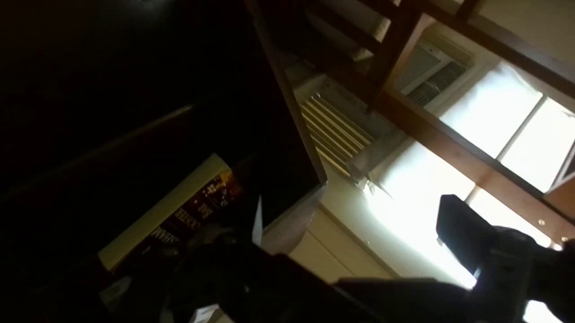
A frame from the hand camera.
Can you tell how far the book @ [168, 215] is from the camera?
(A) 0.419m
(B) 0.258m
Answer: (A)
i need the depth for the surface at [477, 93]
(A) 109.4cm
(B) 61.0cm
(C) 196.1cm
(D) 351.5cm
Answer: (A)
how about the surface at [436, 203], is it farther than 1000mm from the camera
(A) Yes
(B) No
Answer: (B)
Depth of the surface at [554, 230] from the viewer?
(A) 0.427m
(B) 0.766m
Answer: (B)
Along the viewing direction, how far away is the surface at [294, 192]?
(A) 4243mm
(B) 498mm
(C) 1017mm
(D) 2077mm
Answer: (B)
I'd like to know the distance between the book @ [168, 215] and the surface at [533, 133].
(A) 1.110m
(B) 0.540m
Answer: (A)
